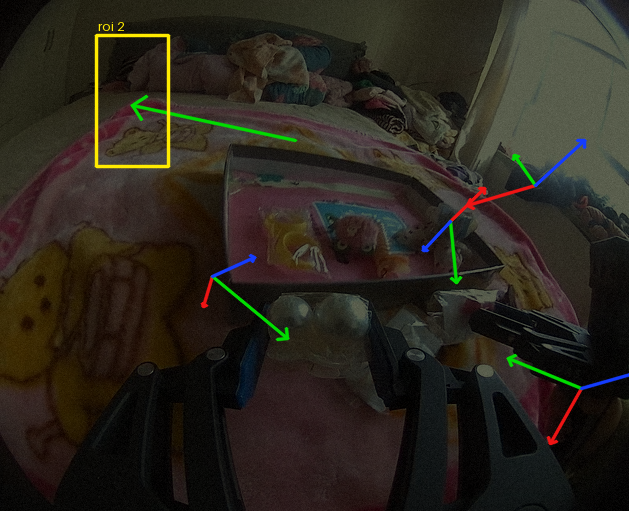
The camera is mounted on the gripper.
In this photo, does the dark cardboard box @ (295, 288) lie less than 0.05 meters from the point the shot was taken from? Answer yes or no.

no

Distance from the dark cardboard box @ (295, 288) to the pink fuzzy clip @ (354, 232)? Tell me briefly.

0.097 meters or so.

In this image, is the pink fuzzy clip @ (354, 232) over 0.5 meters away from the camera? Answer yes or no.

no

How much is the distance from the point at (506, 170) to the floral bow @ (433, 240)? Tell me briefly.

roughly 1.838 meters

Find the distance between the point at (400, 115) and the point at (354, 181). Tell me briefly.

1.490 meters

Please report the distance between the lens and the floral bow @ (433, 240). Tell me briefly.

About 0.254 meters from the camera.

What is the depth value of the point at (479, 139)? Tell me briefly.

Approximately 1.398 meters.

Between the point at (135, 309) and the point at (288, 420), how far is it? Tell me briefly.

About 0.108 meters apart.

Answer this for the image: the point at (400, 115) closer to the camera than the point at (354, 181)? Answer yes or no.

no

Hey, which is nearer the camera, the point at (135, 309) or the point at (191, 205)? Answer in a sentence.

The point at (135, 309) is closer to the camera.

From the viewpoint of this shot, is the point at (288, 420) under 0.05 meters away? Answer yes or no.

no

